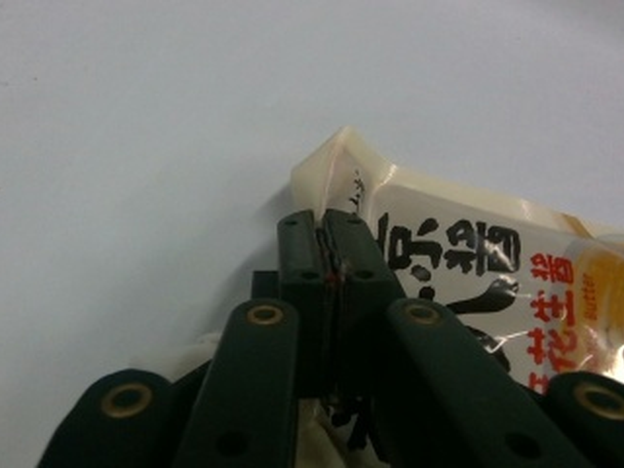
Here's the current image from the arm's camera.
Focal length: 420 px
In this photo, of pixel x=133, y=133 and the snack packet at x=490, y=293, the one closer to the camera is the snack packet at x=490, y=293.
Relative to the camera, pixel x=205, y=328 sits at a depth of 10.4 centimeters.
From the viewpoint of this photo, pixel x=619, y=195 is 13.2 centimeters away.
The segment joining the snack packet at x=490, y=293 and pixel x=69, y=246 has a length of 10.7 centimeters.
The range from the camera to pixel x=406, y=383 is 6.3 centimeters.
Pixel x=461, y=28 lies at roughly 16.9 centimeters from the camera.
The z-distance from the camera to pixel x=69, y=246 is 11.3 centimeters.
